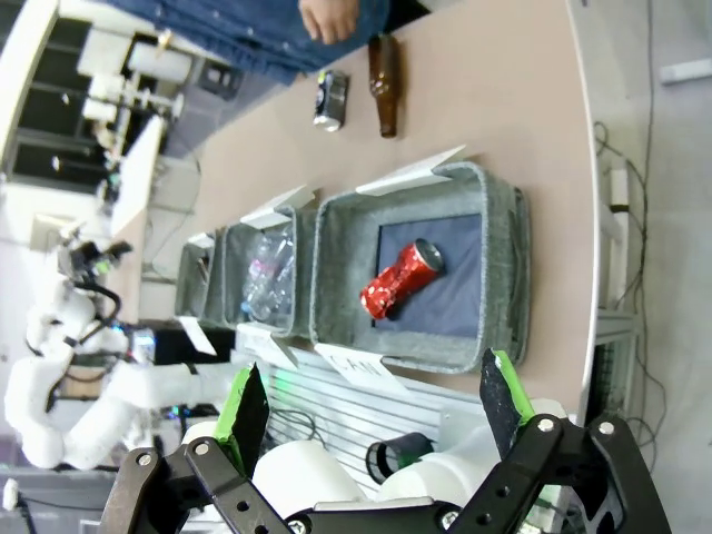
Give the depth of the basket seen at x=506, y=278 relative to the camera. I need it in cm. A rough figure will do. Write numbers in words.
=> Forty-one centimetres.
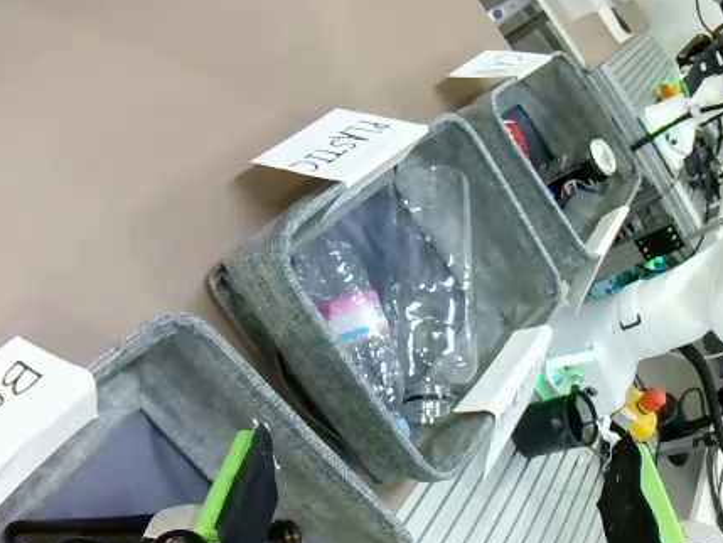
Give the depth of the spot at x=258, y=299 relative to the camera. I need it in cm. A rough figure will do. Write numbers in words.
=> Forty-two centimetres.
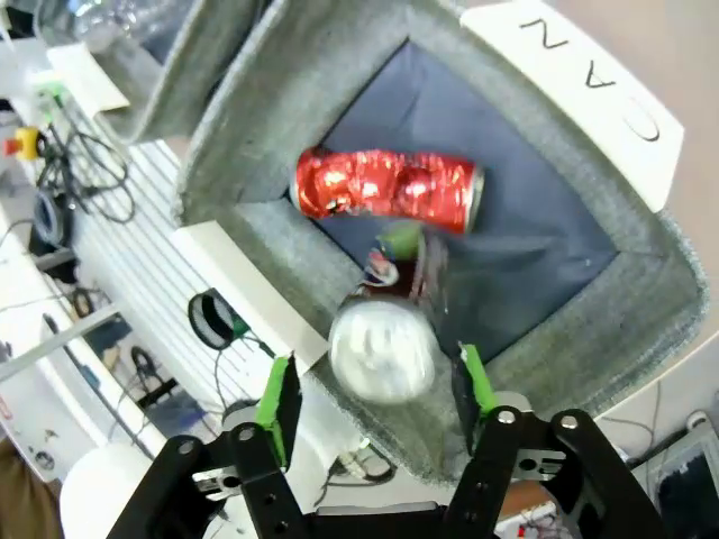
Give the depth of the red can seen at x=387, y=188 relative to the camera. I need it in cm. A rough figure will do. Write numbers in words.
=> Twenty-six centimetres.
